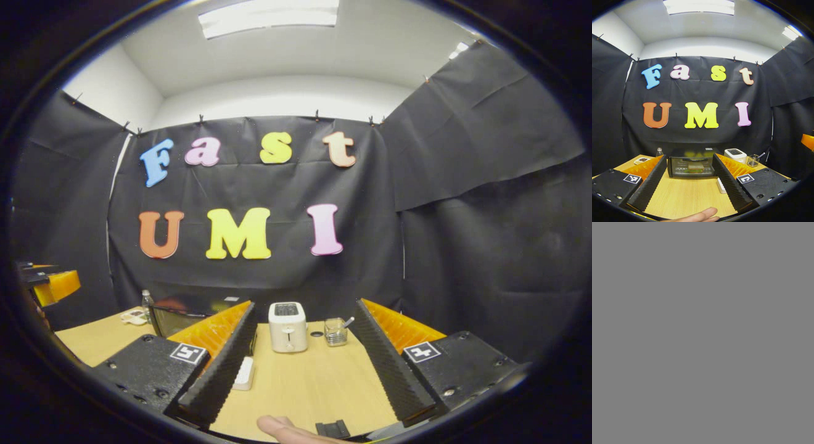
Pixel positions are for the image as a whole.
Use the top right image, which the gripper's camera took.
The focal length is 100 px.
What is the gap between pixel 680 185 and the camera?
374 millimetres

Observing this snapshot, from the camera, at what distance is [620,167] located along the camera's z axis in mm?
382

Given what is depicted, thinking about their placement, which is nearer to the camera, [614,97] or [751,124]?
[614,97]

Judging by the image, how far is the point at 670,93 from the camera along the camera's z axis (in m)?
0.95

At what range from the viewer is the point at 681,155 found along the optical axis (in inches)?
18.85

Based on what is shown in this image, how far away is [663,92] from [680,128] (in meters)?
0.45

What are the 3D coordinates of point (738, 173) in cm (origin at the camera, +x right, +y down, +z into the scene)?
(4.2, 7.8, 8.4)

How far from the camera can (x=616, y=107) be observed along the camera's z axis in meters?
0.66

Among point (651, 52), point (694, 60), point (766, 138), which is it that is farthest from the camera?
point (651, 52)

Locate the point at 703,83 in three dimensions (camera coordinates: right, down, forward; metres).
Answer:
(0.007, -0.337, 1.023)

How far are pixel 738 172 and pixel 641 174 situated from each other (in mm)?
110

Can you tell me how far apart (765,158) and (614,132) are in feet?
5.20

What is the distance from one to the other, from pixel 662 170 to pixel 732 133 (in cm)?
89.0

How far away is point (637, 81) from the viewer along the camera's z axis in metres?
0.88

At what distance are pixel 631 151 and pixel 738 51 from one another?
88.93 inches

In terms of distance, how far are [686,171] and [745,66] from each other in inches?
57.89

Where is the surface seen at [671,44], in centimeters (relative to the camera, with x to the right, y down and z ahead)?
(-53.2, -139.9, 134.5)

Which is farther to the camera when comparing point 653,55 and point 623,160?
point 653,55

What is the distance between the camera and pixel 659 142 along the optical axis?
827 millimetres

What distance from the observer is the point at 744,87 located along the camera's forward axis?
1062mm

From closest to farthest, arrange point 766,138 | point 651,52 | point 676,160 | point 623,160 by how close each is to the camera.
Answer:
point 676,160, point 623,160, point 766,138, point 651,52

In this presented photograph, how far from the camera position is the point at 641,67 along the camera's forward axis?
923mm
